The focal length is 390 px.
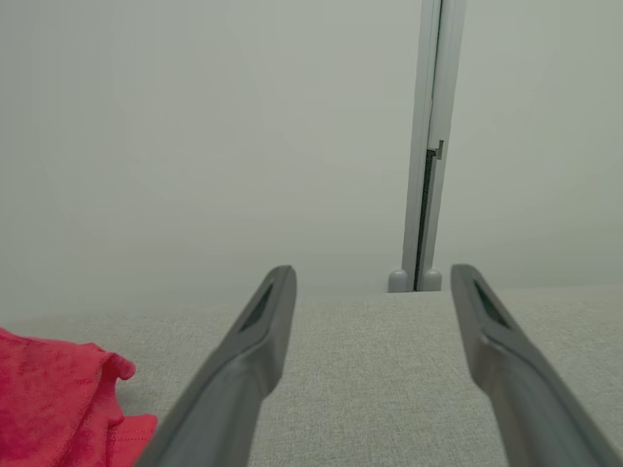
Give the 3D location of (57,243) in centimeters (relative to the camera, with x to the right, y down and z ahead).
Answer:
(-42.5, 1.9, 73.3)

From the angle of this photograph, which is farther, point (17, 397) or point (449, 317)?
point (449, 317)

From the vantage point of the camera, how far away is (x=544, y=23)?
605 mm

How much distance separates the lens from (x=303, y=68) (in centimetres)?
63.9

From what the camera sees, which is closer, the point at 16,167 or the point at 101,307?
the point at 16,167

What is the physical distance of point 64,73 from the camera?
2.101 ft

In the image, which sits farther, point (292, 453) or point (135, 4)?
point (135, 4)

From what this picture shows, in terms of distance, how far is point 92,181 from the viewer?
0.697 meters

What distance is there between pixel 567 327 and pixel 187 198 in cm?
60.6

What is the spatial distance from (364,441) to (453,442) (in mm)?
59

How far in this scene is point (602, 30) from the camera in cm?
60.2

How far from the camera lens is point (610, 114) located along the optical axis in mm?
647

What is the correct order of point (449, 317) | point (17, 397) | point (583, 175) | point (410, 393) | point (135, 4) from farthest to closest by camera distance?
point (583, 175)
point (135, 4)
point (449, 317)
point (410, 393)
point (17, 397)

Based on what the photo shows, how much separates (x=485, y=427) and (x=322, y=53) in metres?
0.578

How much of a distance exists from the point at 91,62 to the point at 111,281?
0.363 metres

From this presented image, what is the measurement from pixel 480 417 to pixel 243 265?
1.830 ft

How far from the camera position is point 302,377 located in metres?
0.312

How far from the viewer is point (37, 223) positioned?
0.720 meters

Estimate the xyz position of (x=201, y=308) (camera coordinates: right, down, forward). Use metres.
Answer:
(-0.115, 0.082, 0.439)

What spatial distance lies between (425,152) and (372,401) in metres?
0.515

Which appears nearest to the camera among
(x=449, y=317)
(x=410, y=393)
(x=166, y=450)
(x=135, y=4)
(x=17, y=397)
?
(x=166, y=450)

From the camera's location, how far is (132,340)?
1.258 ft

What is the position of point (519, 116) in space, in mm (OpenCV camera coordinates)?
(375, -214, 655)
